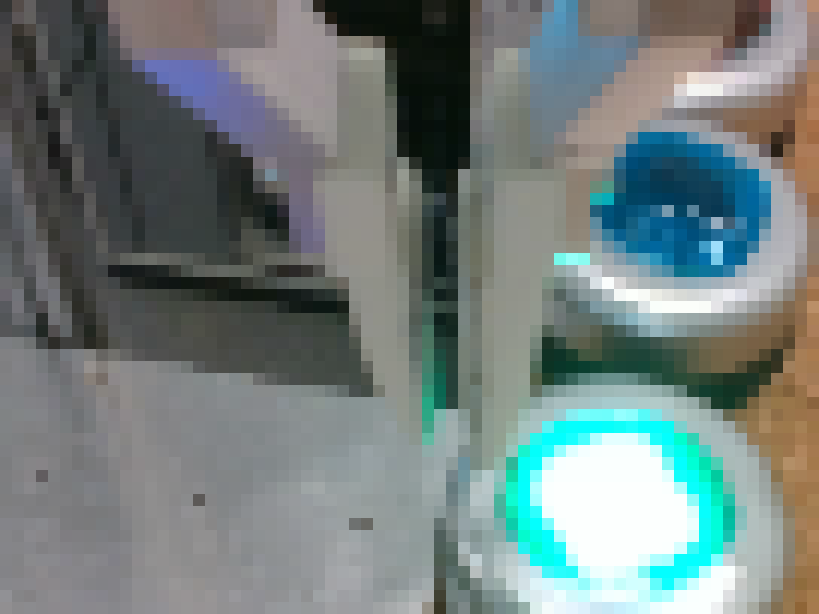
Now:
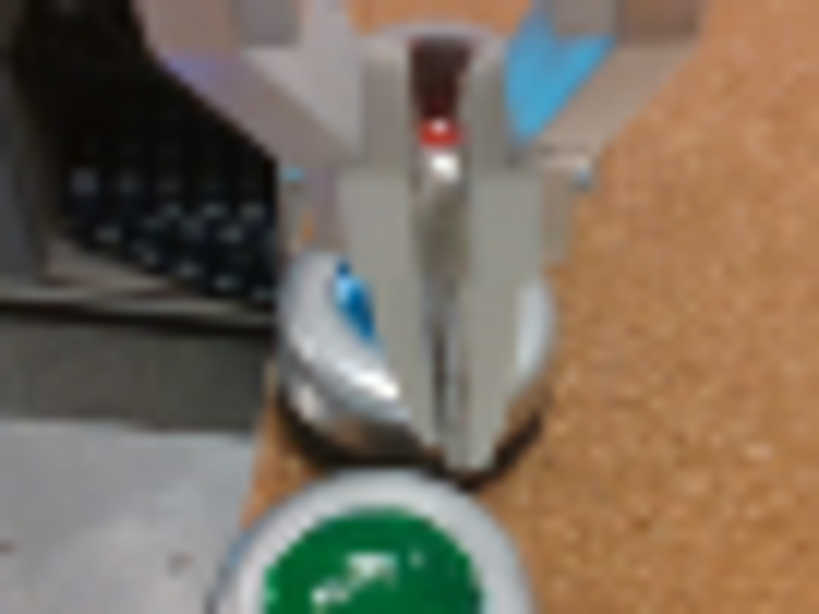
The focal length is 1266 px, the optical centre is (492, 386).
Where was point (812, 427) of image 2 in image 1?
out of view
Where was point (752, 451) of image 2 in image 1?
out of view
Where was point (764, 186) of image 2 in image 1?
out of view
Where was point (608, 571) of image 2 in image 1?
out of view
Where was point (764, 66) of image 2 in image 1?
out of view
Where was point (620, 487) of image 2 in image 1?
out of view
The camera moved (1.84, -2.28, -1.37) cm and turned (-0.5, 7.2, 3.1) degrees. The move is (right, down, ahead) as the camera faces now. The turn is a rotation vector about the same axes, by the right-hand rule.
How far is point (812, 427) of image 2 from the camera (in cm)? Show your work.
Match in image 1: out of view, so can't triangulate
Estimated depth ≈ 33.2 cm
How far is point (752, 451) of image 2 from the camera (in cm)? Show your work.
Match in image 1: out of view, so can't triangulate
Estimated depth ≈ 32.6 cm
